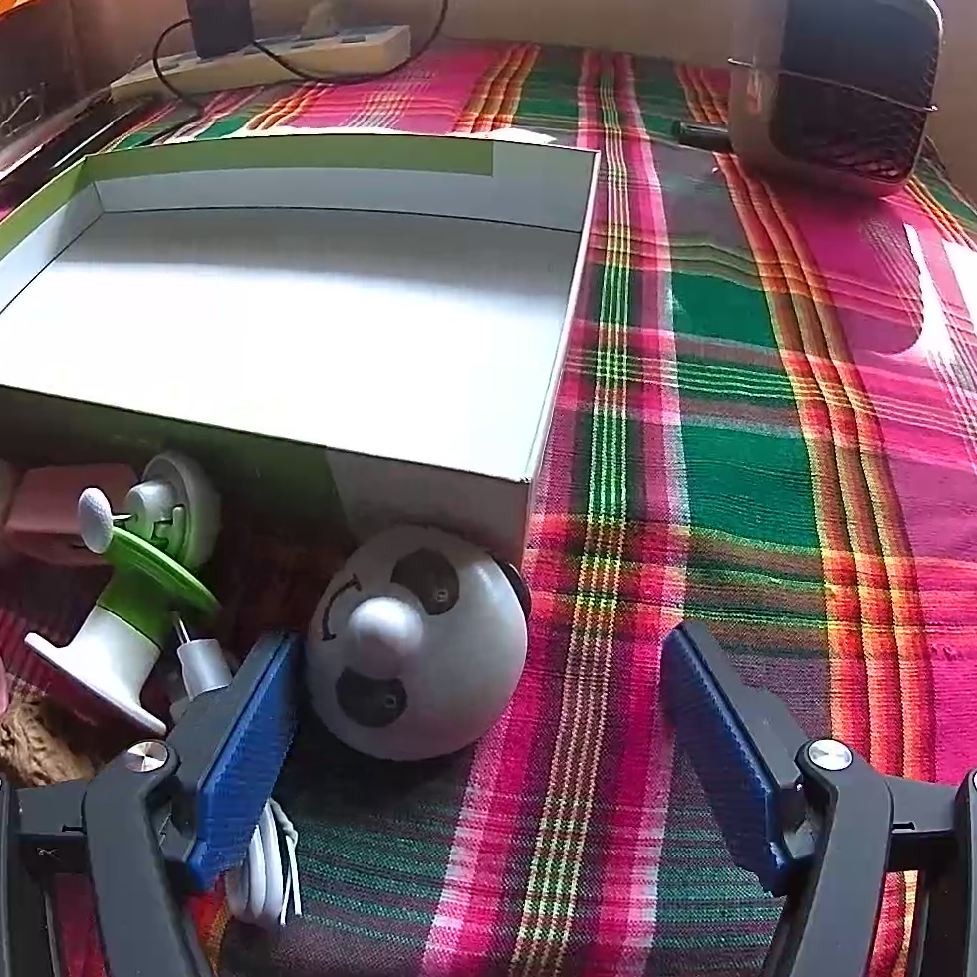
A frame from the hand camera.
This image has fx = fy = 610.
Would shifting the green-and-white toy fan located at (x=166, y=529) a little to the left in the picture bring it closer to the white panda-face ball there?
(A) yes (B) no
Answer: B
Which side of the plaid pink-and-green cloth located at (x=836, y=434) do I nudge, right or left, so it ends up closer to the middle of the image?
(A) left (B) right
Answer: B
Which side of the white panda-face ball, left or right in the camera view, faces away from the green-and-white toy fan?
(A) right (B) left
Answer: A
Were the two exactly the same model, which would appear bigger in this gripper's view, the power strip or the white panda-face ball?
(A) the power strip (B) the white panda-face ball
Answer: B
